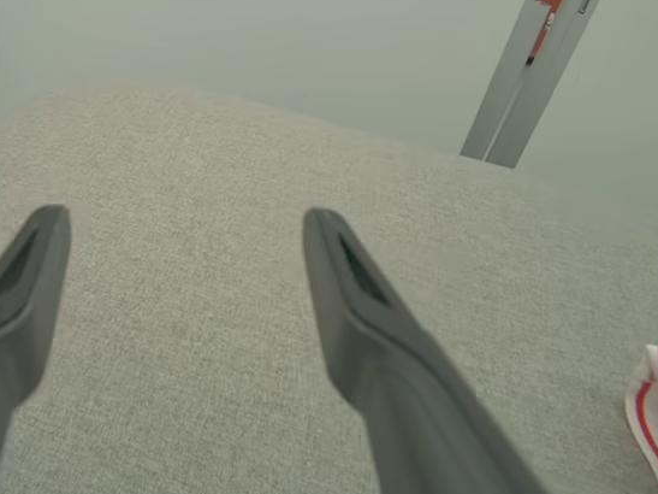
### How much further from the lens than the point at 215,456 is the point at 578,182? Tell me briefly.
26.3 inches.

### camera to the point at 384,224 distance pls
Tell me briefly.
15.8 inches from the camera.

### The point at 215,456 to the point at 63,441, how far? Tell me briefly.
2.4 inches

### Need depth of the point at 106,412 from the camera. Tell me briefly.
Roughly 9.2 inches from the viewpoint.

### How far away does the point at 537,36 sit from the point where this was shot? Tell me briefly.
Somewhere near 32.0 inches.

